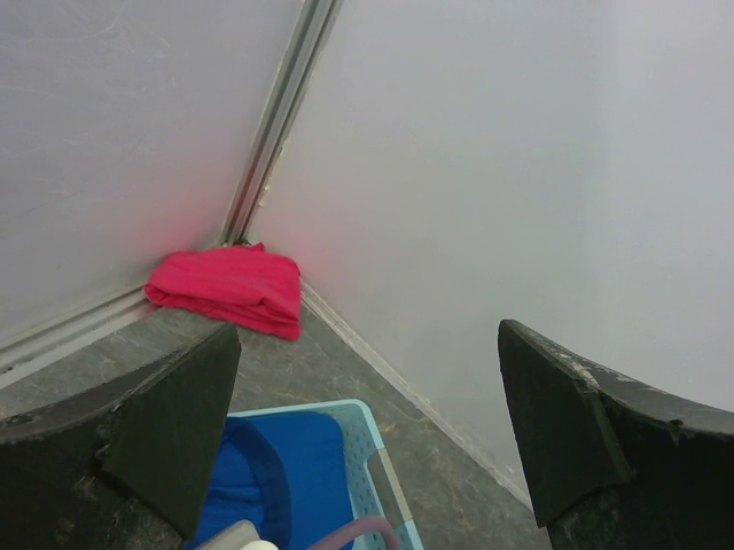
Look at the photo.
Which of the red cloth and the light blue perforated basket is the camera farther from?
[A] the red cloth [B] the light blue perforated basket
[A]

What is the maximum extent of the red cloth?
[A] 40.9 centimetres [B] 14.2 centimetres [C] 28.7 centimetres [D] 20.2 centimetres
[D]

